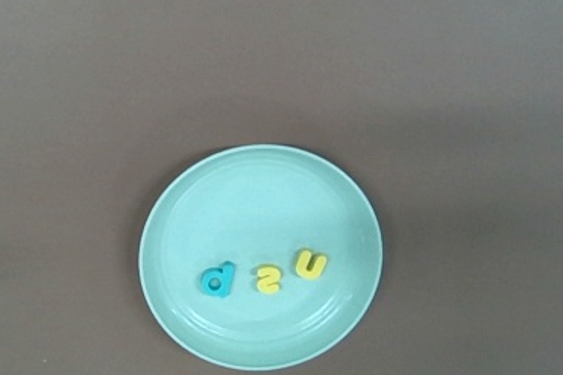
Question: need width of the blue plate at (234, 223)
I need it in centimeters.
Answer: around 19.7 centimeters

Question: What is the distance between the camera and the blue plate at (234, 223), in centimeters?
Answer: around 48.9 centimeters

